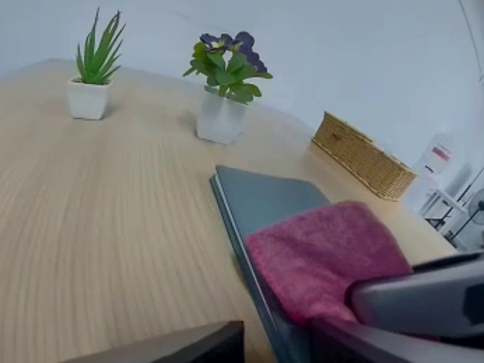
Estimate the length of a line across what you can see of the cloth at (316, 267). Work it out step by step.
Real span ≈ 7.3 cm
Opposite edges: (277, 296), (379, 222)
Span in pixels = √((379 − 277)² + (296 − 222)²) = 126 px
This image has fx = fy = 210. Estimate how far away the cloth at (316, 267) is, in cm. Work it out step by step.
Distance = focal length × real span ÷ span in pixels = 210 × 7.3 ÷ 126 = 12.2 cm
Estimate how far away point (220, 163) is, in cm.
26.1
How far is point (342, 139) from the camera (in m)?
0.547
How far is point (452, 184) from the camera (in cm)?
240.3
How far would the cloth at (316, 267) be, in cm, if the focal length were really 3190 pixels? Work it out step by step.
Distance = focal length × real span ÷ span in pixels = 3190 × 7.3 ÷ 126 = 184.8 cm
